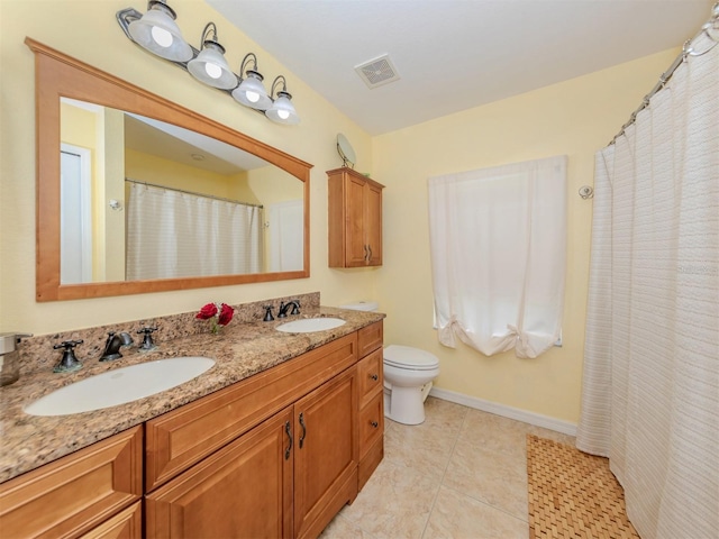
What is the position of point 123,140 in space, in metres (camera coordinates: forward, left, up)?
(1.07, 0.93, 0.51)

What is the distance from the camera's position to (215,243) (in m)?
1.39

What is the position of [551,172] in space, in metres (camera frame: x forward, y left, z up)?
(1.90, -1.35, 0.68)

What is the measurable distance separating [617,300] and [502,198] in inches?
37.9

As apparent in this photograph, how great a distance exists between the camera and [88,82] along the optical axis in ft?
3.16

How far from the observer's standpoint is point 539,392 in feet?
6.65

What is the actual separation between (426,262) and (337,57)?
164 centimetres

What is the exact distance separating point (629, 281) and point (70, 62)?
2.60m

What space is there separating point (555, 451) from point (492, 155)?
213 cm

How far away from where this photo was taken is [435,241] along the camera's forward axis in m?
2.34

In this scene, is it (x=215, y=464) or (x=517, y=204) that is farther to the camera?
(x=517, y=204)

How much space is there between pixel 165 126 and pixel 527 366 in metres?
2.68

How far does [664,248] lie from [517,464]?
1.41m

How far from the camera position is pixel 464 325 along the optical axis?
87.8 inches

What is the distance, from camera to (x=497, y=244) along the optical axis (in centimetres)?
210

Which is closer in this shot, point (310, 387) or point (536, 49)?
point (310, 387)

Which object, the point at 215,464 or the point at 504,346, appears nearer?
the point at 215,464

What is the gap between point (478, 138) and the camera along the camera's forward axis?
220 cm

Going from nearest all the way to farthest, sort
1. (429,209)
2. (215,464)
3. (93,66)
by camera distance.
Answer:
(215,464), (93,66), (429,209)

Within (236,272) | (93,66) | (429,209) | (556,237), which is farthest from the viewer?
(429,209)

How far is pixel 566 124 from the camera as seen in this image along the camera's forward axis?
6.21 feet

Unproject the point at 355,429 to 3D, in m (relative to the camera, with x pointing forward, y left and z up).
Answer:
(1.39, 0.02, -0.82)

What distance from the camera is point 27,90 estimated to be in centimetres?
86
